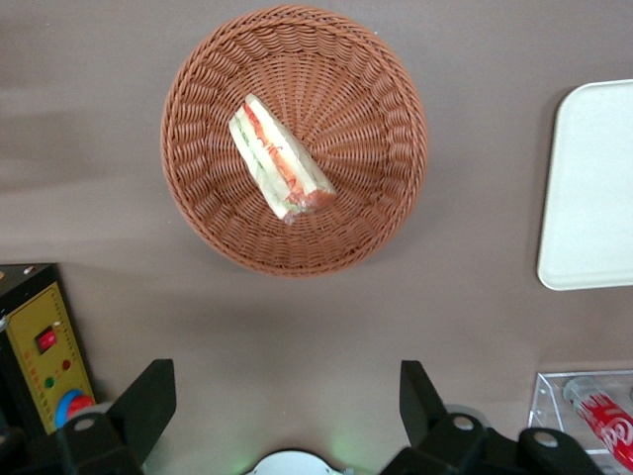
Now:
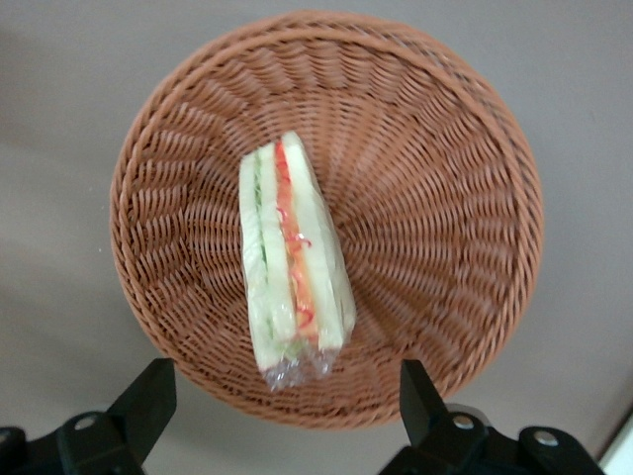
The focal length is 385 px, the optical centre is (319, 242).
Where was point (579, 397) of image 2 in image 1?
[505, 187]
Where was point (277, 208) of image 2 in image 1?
[257, 138]
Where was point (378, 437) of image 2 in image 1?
[391, 271]
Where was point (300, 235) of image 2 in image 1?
[275, 146]
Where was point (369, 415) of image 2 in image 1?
[368, 246]
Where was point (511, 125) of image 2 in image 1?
[365, 32]
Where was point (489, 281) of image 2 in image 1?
[403, 131]
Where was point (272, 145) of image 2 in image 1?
[241, 107]
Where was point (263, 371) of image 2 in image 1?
[282, 218]
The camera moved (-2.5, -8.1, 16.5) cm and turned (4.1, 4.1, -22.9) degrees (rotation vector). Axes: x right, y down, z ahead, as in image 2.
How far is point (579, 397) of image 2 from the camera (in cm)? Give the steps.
In image 1: (505, 187)
Lens distortion: small
With the camera's turn undone = (505, 187) rotated by (-4.1, -4.1, 22.9) degrees = (474, 284)
Parallax in y = 284 - 397 = -113 px
Pixels from centre = 284 - 242 = 42 px
Depth = (focal length * move down - pixels from centre * move ahead) / parallax = (385 * (-8.1) - 42 * 16.5) / (-113) = (-3118.5 - 693) / (-113) = -3811.5 / (-113) = 33.7 cm
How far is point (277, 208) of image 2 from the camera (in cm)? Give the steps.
In image 1: (257, 138)
Lens distortion: small
With the camera's turn undone = (257, 138) rotated by (-4.1, -4.1, 22.9) degrees = (270, 144)
Parallax in y = 144 - 208 = -64 px
Pixels from centre = 144 - 242 = -98 px
Depth = (focal length * move down - pixels from centre * move ahead) / parallax = (385 * (-8.1) - (-98) * 16.5) / (-64) = (-3118.5 - (-1617)) / (-64) = -1501.5 / (-64) = 23.5 cm
